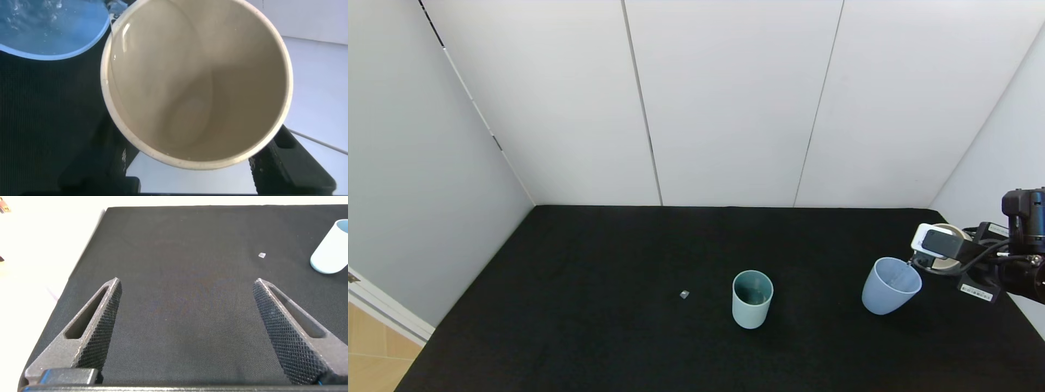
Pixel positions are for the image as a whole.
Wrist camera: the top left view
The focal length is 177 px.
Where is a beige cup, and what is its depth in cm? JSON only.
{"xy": [196, 82], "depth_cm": 12.7}
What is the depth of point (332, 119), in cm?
32.9
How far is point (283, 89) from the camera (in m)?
0.076
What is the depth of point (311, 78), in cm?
36.5
